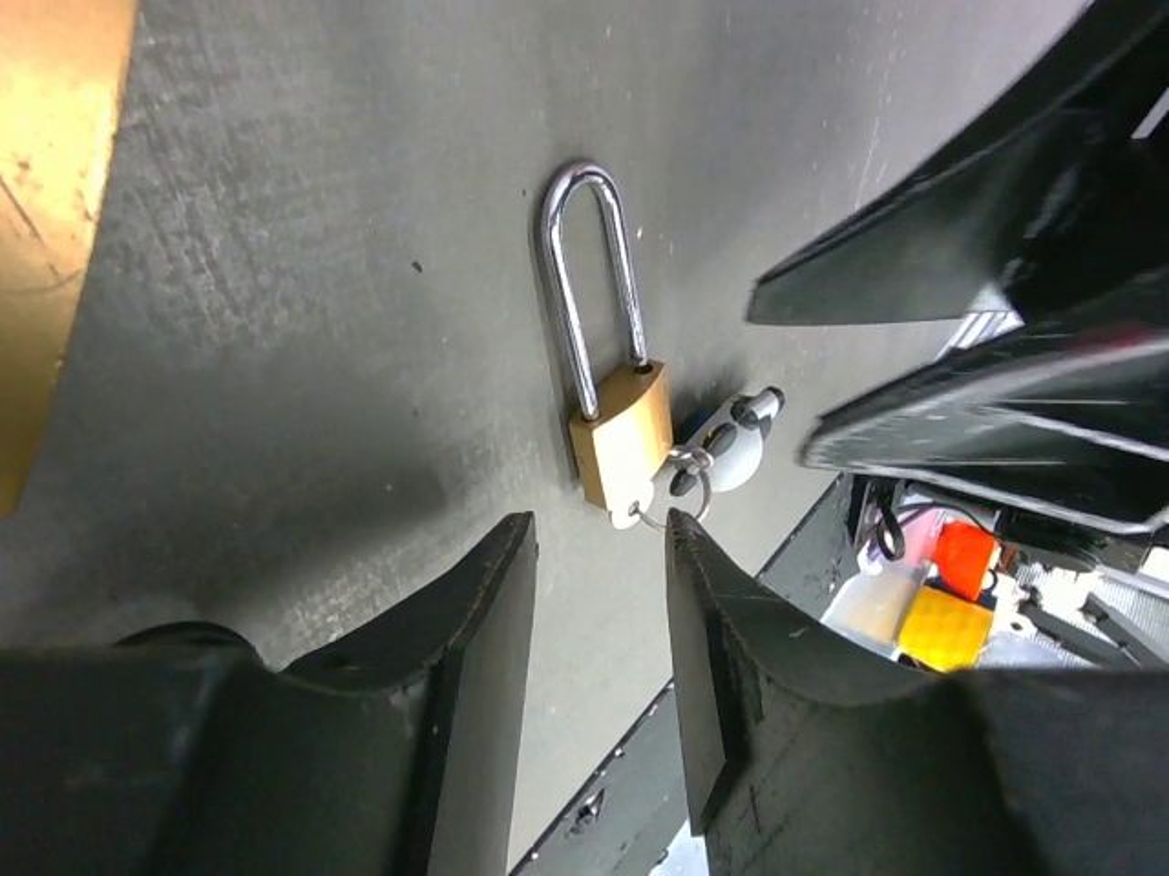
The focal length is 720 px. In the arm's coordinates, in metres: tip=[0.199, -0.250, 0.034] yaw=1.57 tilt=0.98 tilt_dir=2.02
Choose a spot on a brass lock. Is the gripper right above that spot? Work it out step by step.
Brass lock: at (618, 429)
Where the gripper would land: (514, 493)
Offset right in the picture ≈ 0.024 m
Offset up in the picture ≈ 0.010 m
Picture right, in the arm's axes = (cos(yaw), sin(yaw)) = (cos(1.57), sin(1.57)) = (0.001, 1.000)
Picture up, in the arm's axes = (-sin(yaw), cos(yaw)) = (-1.000, 0.001)
Move = offset right × picture right + offset up × picture up = 0.024 × (0.001, 1.000) + 0.010 × (-1.000, 0.001) = (-0.010, 0.024) m
Goal = tip + move = (0.199, -0.250) + (-0.010, 0.024) = (0.189, -0.226) m
Distance to move = √((-0.010)² + 0.024²) = 0.026 m
Lined up (within 0.02 m)? 0.026 ≥ 0.02, so no
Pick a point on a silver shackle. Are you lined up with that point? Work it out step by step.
Silver shackle: at (578, 174)
Where the gripper would land: (514, 493)
Offset right in the picture ≈ 0.020 m
Offset up in the picture ≈ 0.066 m
Picture right, in the arm's axes = (cos(yaw), sin(yaw)) = (cos(1.57), sin(1.57)) = (0.001, 1.000)
Picture up, in the arm's axes = (-sin(yaw), cos(yaw)) = (-1.000, 0.001)
Move = offset right × picture right + offset up × picture up = 0.020 × (0.001, 1.000) + 0.066 × (-1.000, 0.001) = (-0.066, 0.020) m
Goal = tip + move = (0.199, -0.250) + (-0.066, 0.020) = (0.133, -0.230) m
Distance to move = √((-0.066)² + 0.020²) = 0.069 m
Lined up (within 0.02 m)? 0.069 ≥ 0.02, so no
